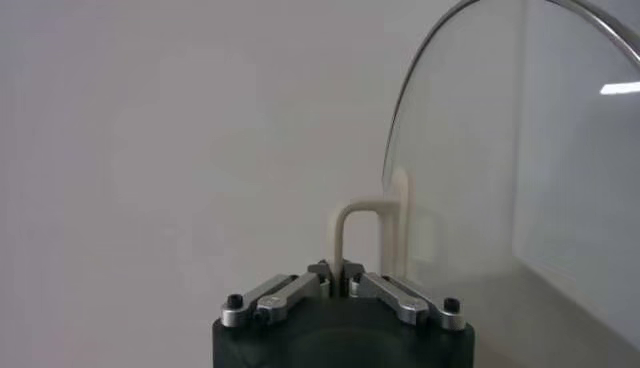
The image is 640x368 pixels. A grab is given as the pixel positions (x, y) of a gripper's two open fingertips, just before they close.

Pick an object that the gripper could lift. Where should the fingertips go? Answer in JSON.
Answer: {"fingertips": [[579, 283], [588, 318]]}

